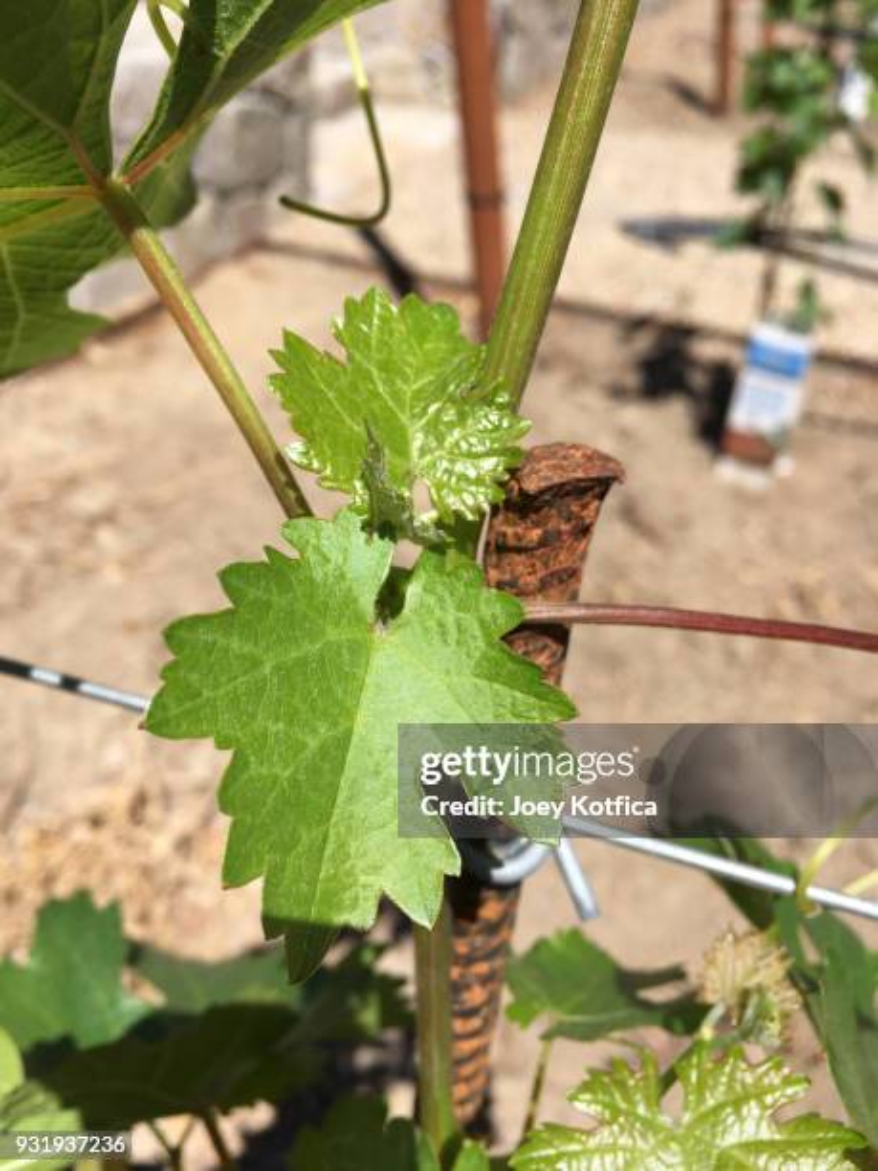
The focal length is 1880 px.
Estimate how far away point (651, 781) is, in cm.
34.8
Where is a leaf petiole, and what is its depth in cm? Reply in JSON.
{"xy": [201, 341], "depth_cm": 29.4}
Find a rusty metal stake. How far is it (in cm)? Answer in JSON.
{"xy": [525, 571], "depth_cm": 32.6}
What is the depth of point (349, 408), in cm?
30.3
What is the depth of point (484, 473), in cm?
29.8
